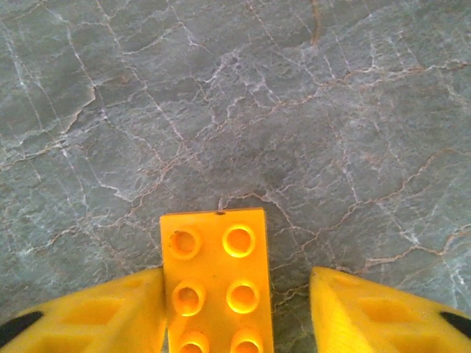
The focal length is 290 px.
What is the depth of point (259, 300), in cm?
8.3
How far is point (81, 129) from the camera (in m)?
0.098
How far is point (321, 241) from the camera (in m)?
0.094
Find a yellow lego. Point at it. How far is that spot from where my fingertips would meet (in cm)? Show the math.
Where the fingertips would meet: at (239, 282), depth ≈ 9.3 cm
Yellow lego: at (215, 255), depth ≈ 8.3 cm
Forward = object depth − fingertip depth = 8.3 − 9.3 = -1.0 cm
Right of the fingertips ≈ -0.7 cm
Down from the fingertips ≈ -1.2 cm
Straight-line distance = √(forward² + right² + down²) = √((-1.0)² + (-0.7)² + (-1.2)²) = 1.7 cm
